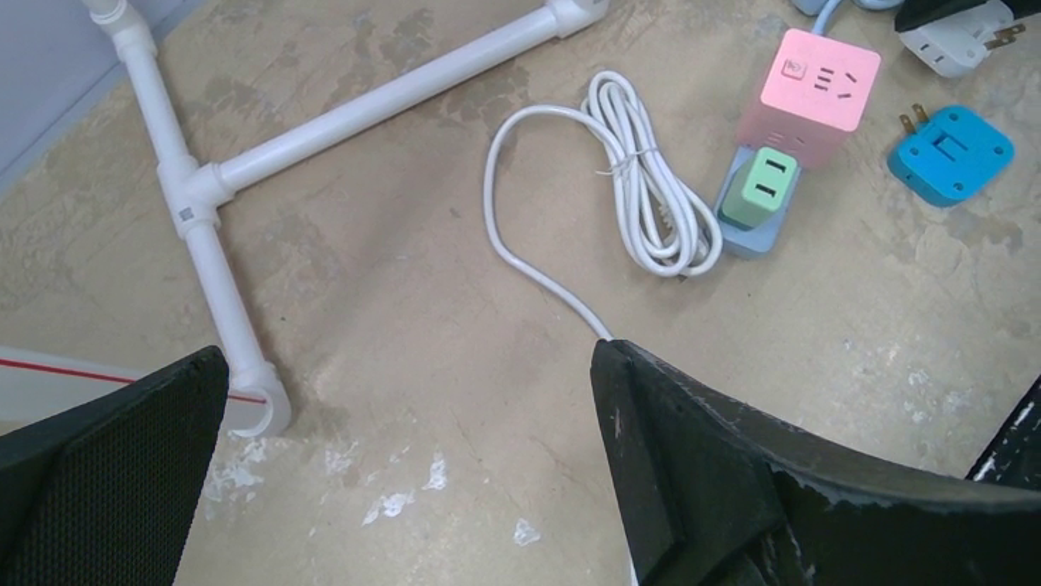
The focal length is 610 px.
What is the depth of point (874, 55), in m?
0.38
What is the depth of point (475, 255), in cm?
46.3
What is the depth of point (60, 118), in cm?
56.7
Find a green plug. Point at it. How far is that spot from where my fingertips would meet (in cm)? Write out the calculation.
Where the fingertips would meet: pixel (417, 351), depth ≈ 14.8 cm
Green plug: pixel (755, 197), depth ≈ 37.3 cm
Ahead = object depth - fingertip depth = 37.3 - 14.8 = 22.5 cm
Right of the fingertips ≈ 19.6 cm
Down from the fingertips ≈ -5.8 cm
Straight-line distance = √(ahead² + right² + down²) = √(22.5² + 19.6² + (-5.8)²) = 30.4 cm
